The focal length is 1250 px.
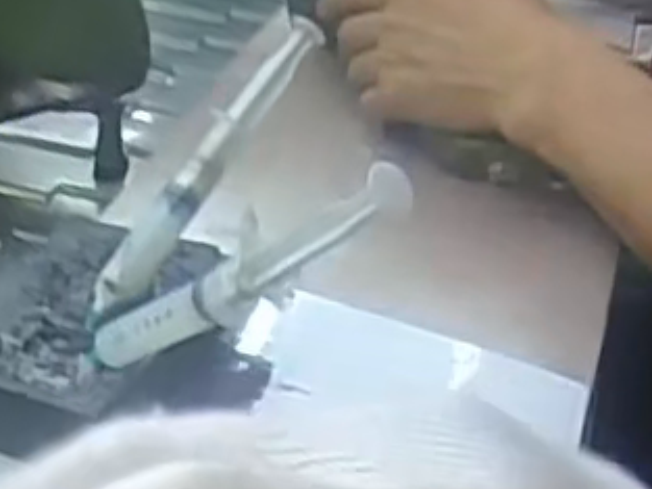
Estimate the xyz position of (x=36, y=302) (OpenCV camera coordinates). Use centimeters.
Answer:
(-11.7, 2.3, 49.3)

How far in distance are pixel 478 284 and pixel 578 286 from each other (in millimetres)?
50

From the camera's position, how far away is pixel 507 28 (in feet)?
2.150

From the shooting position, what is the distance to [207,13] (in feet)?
3.373

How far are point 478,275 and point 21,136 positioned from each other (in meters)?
0.332

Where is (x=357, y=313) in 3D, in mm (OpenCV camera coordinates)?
(14, 32, 580)

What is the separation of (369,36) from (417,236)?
0.142 m

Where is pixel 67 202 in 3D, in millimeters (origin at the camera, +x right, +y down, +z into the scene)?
(-157, -26, 751)

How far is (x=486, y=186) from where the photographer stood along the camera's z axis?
698mm

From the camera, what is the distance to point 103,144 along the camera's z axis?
0.775 meters

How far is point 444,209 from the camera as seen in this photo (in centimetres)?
67.6

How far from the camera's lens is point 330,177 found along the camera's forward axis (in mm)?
709

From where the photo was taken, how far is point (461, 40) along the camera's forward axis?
2.185 ft

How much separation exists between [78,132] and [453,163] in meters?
0.251

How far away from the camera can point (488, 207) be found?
0.694 m

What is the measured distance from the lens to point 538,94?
645mm
